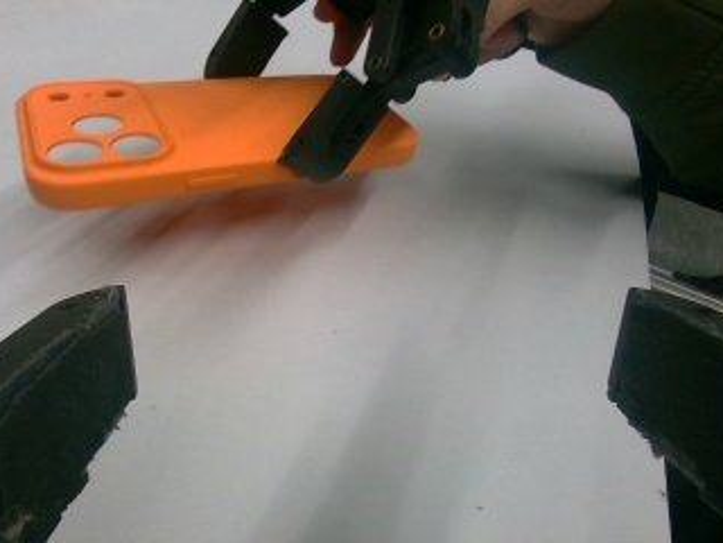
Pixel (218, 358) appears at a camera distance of 18.0 cm.
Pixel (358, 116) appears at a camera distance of 16.8 cm.
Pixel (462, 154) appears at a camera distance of 31.7 cm.
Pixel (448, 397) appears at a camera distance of 19.0 cm.
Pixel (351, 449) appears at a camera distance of 16.7 cm.
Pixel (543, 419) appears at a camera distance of 19.2 cm.
